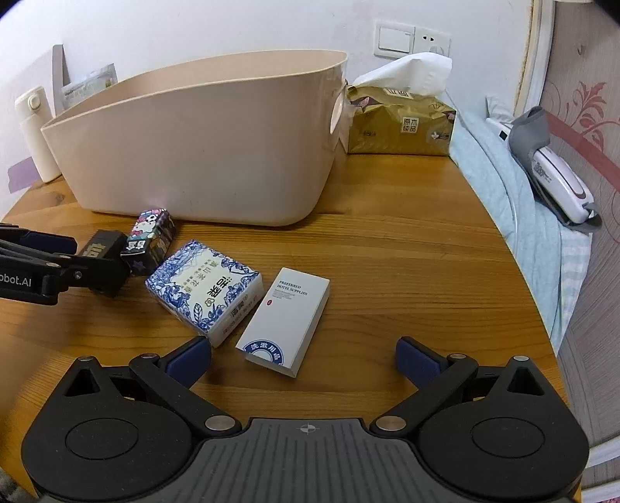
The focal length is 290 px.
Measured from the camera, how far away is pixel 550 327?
1.131 feet

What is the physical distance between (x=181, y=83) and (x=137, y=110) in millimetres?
228

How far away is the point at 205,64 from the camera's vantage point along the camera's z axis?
0.279 metres

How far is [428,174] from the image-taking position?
28.6cm

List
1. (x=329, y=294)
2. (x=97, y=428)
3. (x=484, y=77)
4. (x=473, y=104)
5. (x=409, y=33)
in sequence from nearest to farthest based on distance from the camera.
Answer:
(x=97, y=428) < (x=329, y=294) < (x=409, y=33) < (x=484, y=77) < (x=473, y=104)

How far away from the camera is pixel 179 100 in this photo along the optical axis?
134mm

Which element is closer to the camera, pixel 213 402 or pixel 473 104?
pixel 213 402

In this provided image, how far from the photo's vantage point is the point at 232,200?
19.7cm

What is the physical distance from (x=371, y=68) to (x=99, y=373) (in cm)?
68.5

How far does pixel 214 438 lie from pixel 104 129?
213 millimetres

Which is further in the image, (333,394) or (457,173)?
(457,173)

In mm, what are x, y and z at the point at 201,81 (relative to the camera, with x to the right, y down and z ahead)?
(-138, -248, 297)

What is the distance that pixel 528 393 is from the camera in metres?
0.065

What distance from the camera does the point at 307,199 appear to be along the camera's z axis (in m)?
0.207

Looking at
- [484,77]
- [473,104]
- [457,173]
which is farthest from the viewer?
[473,104]

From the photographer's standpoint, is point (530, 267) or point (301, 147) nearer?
point (301, 147)

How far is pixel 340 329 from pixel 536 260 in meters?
0.363

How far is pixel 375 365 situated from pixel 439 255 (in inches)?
4.12

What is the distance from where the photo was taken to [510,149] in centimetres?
35.7

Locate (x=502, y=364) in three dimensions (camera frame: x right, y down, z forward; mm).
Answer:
(121, 57, 144)

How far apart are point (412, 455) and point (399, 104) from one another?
1.071ft

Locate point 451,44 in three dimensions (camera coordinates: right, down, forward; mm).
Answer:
(322, -511, 435)

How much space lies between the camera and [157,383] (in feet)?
0.231
